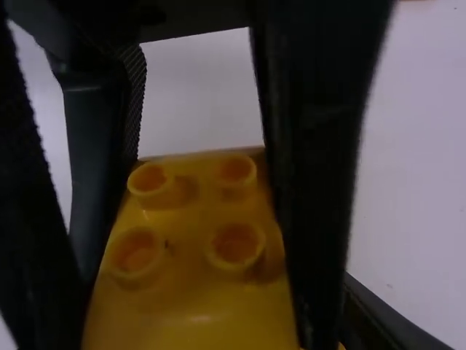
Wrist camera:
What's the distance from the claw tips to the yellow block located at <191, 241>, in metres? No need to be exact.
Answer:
0.04 m
